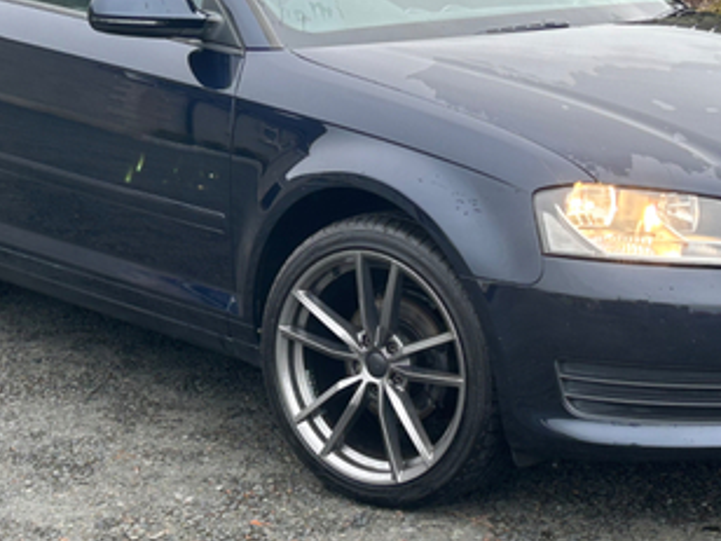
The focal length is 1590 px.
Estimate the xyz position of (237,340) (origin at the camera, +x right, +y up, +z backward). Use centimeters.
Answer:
(-33, -19, -430)

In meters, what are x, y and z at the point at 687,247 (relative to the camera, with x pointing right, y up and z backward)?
(0.72, 0.05, -3.48)

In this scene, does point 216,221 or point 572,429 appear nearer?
point 572,429

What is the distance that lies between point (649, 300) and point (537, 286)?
25 cm

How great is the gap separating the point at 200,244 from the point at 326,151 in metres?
0.56

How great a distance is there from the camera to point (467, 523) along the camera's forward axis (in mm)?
3848

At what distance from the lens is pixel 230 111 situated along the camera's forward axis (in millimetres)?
4138

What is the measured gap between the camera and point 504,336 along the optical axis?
357 centimetres

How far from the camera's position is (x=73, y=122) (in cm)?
456

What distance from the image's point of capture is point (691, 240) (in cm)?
348

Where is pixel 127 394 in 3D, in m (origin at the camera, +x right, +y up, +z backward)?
(-0.70, -0.37, -4.85)

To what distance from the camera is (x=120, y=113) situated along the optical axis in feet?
14.5

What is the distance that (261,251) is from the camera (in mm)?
4110

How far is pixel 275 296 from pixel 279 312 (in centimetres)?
4

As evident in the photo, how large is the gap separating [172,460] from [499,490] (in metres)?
0.90

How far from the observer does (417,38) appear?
4.26 meters

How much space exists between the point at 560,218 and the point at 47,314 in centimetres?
269

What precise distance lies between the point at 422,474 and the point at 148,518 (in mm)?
679

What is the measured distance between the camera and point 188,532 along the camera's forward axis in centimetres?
383

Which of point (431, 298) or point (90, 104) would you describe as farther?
point (90, 104)

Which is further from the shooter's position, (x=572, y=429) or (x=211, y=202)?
(x=211, y=202)
